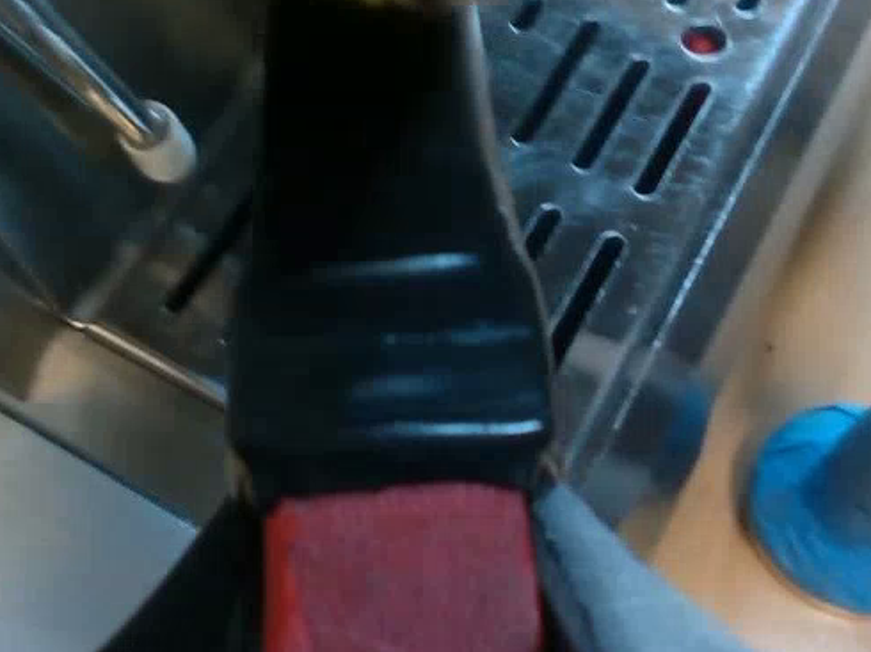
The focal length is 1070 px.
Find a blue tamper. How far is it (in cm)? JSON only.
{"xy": [836, 510], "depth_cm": 24.3}
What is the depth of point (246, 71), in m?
0.270
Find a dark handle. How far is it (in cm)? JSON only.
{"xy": [383, 244], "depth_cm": 9.2}
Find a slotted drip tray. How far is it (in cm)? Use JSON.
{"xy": [658, 102], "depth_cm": 26.4}
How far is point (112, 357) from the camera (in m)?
0.246
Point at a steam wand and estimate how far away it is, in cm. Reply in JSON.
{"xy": [54, 57], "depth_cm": 19.5}
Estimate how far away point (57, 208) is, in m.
0.230
